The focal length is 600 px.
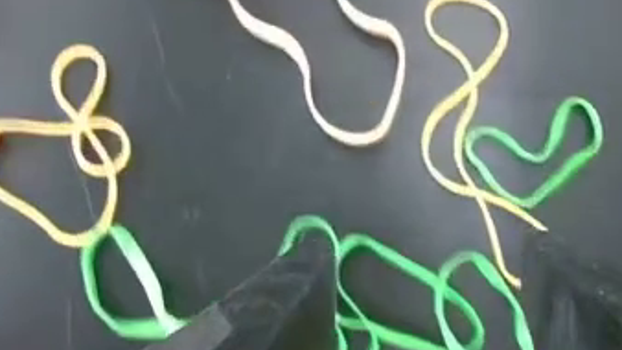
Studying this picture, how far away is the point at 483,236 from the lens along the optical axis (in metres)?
0.257

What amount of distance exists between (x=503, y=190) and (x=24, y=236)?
215mm

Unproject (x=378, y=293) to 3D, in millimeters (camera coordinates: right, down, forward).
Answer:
(30, 52, 262)

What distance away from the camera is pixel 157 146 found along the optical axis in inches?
11.01

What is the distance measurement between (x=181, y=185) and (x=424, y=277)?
0.116 meters

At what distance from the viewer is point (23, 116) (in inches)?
11.39

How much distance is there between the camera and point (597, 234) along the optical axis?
251 mm

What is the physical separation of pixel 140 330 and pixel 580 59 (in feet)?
0.753

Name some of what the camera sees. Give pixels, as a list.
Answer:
- yellow band (464,111)

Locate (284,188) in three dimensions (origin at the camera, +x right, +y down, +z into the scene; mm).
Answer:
(-11, 6, 270)

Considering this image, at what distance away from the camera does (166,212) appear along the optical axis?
0.277 meters

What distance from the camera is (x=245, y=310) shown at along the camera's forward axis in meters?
0.076

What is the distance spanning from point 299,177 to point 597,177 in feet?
0.436

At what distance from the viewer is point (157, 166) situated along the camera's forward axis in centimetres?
27.9

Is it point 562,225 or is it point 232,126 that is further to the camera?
point 232,126

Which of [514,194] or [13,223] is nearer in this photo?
[514,194]

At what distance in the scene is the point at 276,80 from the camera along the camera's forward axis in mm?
275
